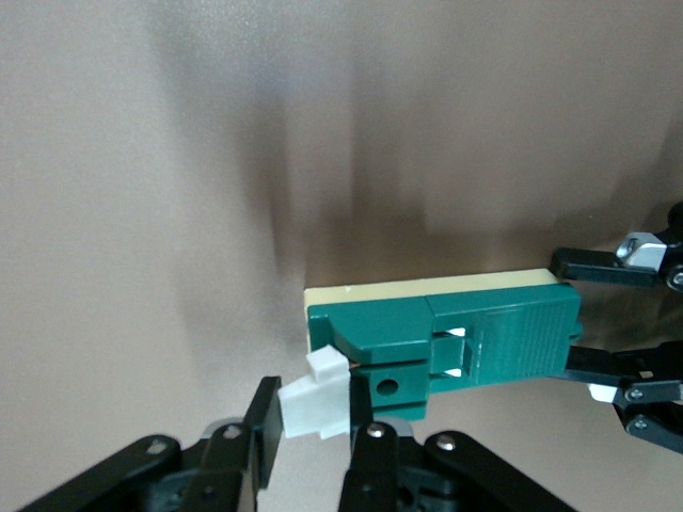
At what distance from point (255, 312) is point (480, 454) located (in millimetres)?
115

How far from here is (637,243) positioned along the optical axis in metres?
0.175

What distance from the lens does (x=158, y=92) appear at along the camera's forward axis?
14.9 centimetres

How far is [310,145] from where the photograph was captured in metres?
0.163

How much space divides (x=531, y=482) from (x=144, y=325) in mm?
163

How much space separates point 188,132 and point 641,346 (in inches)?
10.13

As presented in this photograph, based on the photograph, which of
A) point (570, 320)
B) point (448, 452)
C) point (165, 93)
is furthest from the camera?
point (570, 320)

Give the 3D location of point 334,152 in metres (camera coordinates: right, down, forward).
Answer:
(-0.004, -0.042, 0.165)

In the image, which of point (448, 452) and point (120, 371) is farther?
point (120, 371)

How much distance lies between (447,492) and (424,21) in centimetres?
15.3

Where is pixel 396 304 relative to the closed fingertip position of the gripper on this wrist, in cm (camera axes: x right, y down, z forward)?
(3.2, -4.0, 0.8)

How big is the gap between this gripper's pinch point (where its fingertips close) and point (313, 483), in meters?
0.104

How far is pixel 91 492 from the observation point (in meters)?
0.095

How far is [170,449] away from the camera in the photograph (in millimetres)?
110

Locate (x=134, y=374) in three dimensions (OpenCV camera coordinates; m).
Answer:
(-0.099, 0.056, 0.195)

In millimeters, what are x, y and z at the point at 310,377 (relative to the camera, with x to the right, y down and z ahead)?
(-13, 45, 155)

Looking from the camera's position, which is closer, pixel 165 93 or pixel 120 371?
pixel 165 93

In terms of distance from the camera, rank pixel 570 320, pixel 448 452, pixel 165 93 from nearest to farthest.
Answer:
pixel 448 452 → pixel 165 93 → pixel 570 320

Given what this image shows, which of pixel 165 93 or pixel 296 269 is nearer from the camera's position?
pixel 165 93

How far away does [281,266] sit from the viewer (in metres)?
0.182

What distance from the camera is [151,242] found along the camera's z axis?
0.171m

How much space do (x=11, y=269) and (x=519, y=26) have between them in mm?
224

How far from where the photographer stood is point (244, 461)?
0.343ft

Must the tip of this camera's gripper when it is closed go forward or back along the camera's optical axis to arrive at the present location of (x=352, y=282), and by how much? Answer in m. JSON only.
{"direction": "forward", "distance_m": 0.025}

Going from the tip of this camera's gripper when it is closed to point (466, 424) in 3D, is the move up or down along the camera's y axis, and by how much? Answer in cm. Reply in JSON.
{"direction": "down", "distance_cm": 3.6}

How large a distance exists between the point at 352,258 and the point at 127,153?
0.326 feet

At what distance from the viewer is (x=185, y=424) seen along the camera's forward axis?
0.689 feet
